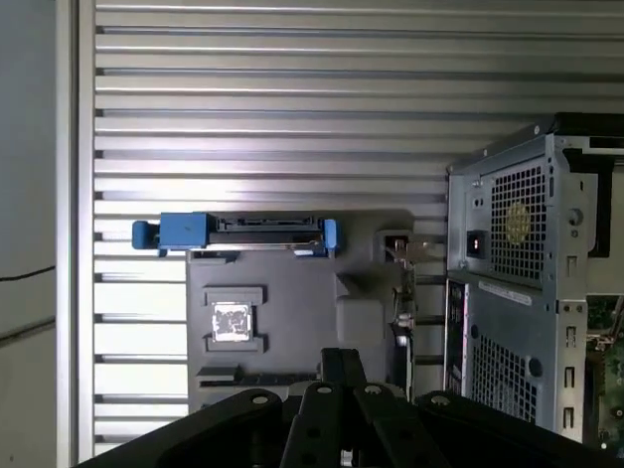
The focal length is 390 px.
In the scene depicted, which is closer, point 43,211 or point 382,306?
point 382,306

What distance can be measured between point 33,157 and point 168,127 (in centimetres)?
102.4

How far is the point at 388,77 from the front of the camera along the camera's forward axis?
1.239 feet

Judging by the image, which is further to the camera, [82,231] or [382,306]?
[82,231]

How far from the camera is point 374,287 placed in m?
0.371

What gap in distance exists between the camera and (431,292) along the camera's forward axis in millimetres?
379

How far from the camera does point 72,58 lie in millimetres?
374

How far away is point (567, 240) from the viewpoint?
20.9 cm

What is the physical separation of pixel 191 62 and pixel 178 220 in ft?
0.739

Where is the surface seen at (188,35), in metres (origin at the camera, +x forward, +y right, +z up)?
(0.376, -0.118, 0.190)

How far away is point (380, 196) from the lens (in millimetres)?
378

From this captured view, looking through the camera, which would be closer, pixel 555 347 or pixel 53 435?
pixel 555 347

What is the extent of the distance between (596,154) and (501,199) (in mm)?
86

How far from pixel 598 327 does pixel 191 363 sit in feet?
1.268

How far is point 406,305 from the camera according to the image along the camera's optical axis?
0.990 ft

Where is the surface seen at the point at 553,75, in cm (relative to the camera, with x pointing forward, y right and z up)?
(37.9, 23.5, 15.4)

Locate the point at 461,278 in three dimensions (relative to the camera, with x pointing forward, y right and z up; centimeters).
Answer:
(33.9, 13.0, -3.9)

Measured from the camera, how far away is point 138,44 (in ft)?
1.231

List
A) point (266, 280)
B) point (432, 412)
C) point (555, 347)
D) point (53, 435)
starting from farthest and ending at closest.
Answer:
point (53, 435)
point (266, 280)
point (555, 347)
point (432, 412)

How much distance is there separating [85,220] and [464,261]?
36.0 centimetres

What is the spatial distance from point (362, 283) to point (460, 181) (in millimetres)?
133

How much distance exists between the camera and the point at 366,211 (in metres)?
0.377

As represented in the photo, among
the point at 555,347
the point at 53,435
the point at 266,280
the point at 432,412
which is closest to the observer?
the point at 432,412
